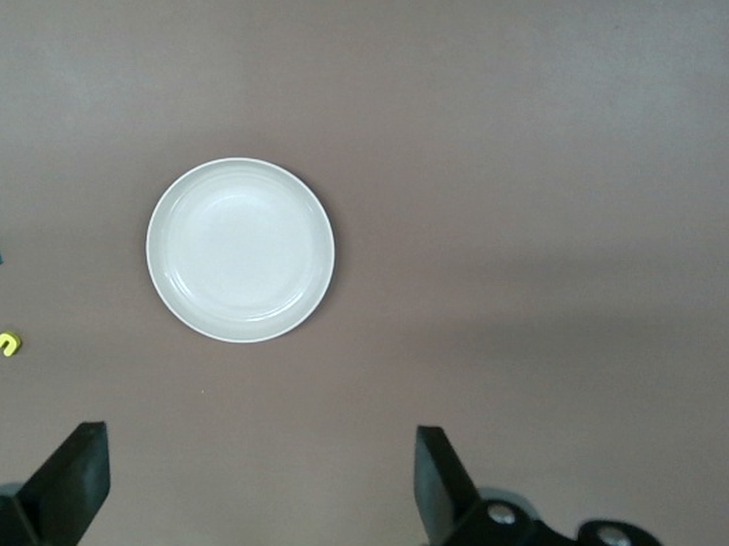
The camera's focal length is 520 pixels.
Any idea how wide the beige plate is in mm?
201
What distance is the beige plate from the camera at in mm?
567
